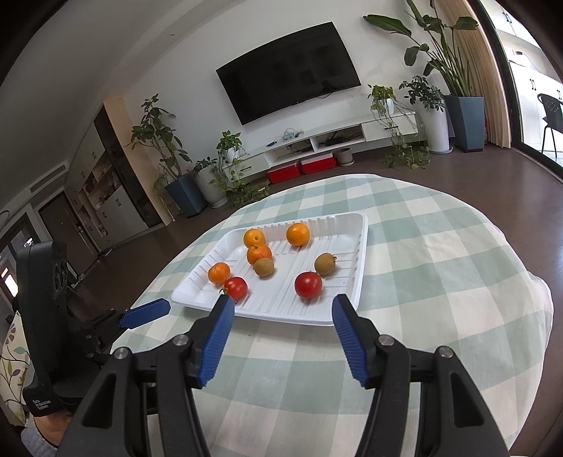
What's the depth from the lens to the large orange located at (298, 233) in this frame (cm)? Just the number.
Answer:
32.6
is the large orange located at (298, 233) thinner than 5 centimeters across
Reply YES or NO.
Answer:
YES
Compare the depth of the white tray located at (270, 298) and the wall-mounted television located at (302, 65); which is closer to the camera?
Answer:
white tray
